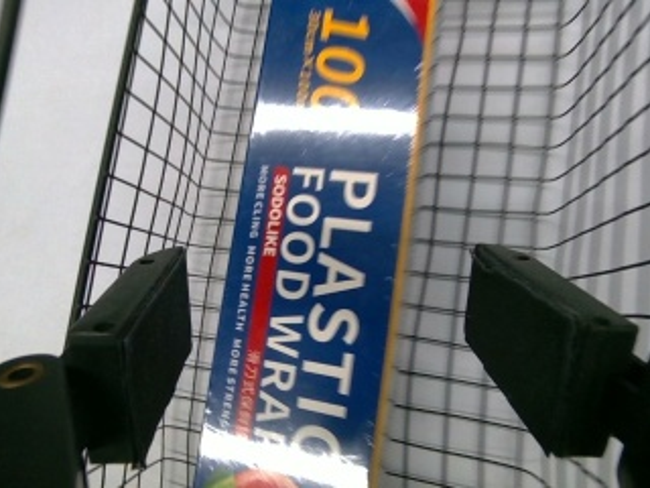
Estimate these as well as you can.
Would you say the point at (573, 314) is behind the point at (86, 55), depth-wise, from the camera's view? Answer: No
Measure how far the point at (640, 86) and the point at (378, 444) are from each other. Report lengths in centimeters. Roughly is fine. Digits only. Answer: 16
How far into the scene is the point at (277, 216), counting from the camera? Report lengths in centimeters. Roughly is fine. Digits only. Answer: 13
Along the viewing direction, how far away is the point at (403, 147)? Report lengths in centimeters. Roughly is fine. Digits only. Answer: 13
The point at (640, 86) or the point at (378, 444), which one's closer? Answer: point at (378, 444)
How far is the point at (340, 236) from where the picture was taken? Report lengths in centimeters. Roughly is fine. Digits only. Answer: 13
